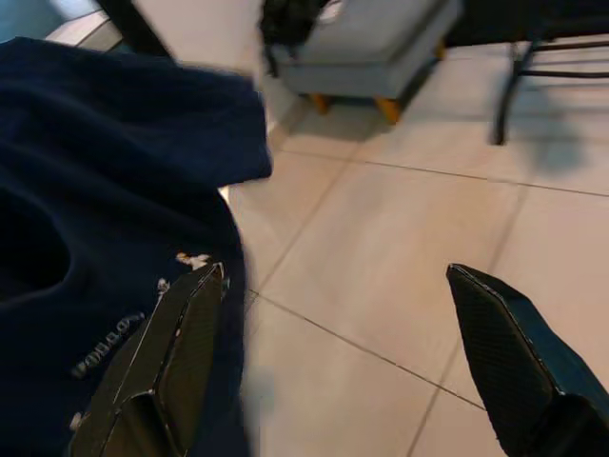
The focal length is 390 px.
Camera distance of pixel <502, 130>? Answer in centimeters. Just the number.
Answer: 102.6
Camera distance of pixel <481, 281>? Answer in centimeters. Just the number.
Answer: 9.4
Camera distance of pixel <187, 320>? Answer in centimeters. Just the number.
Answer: 8.0
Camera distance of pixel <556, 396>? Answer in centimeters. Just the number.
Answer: 6.7
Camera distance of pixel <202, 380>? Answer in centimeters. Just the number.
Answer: 8.0
